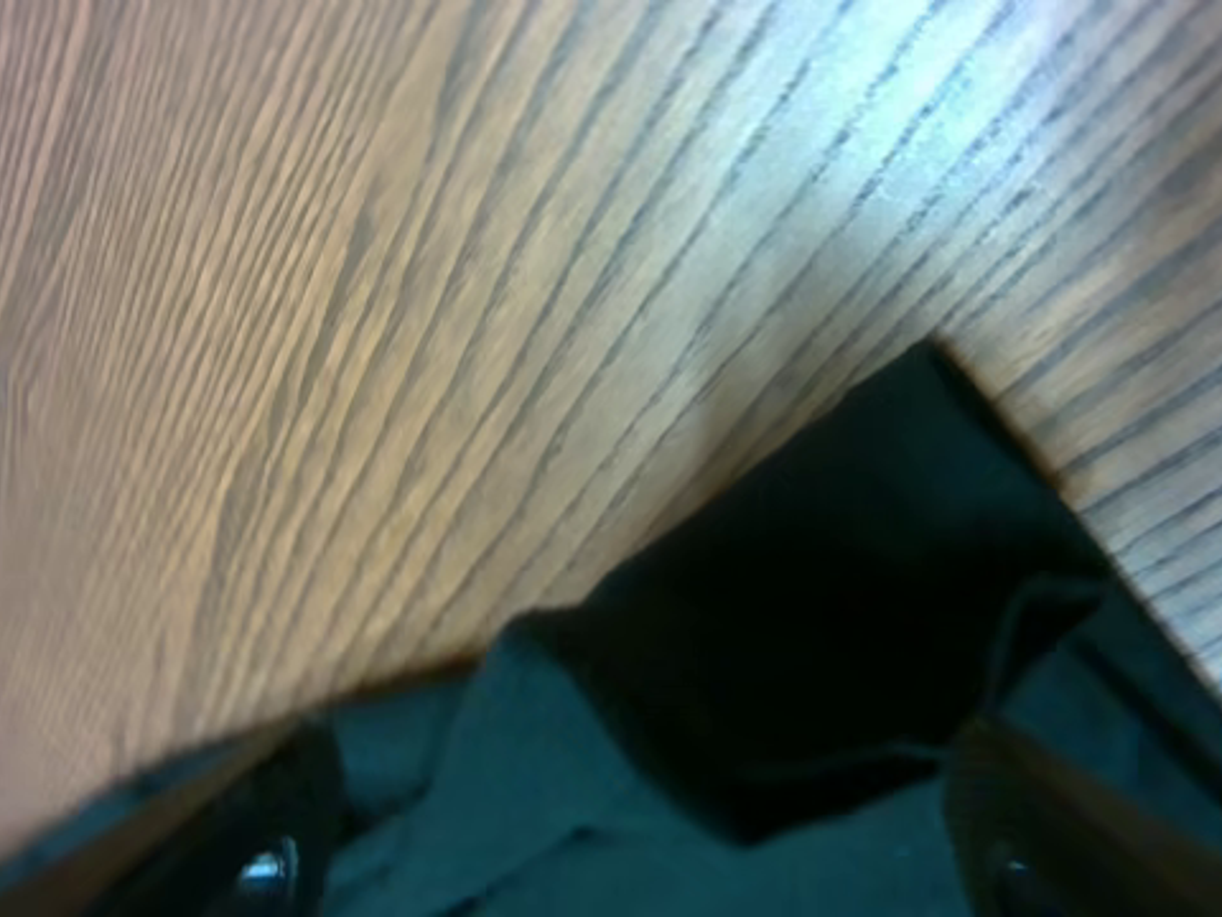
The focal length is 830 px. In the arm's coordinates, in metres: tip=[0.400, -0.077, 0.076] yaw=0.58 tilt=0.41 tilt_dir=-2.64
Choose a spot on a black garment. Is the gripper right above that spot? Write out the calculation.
Black garment: pixel (907, 533)
Spot straight below the gripper: (805, 489)
Gap right in the picture ≈ 0.020 m
Gap up in the picture ≈ -0.006 m
Picture right, in the arm's axes = (cos(yaw), sin(yaw)) = (cos(0.58), sin(0.58)) = (0.836, 0.548)
Picture up, in the arm's axes = (-sin(yaw), cos(yaw)) = (-0.548, 0.836)
Move = gap right × picture right + gap up × picture up = 0.020 × (0.836, 0.548) + (-0.006) × (-0.548, 0.836) = (0.020, 0.006) m
Goal = tip + move = (0.400, -0.077) + (0.020, 0.006) = (0.420, -0.071) m
Length of the move = √(0.020² + 0.006²) = 0.021 m
Lined up (within 0.02 m)? 0.021 ≥ 0.02, so no
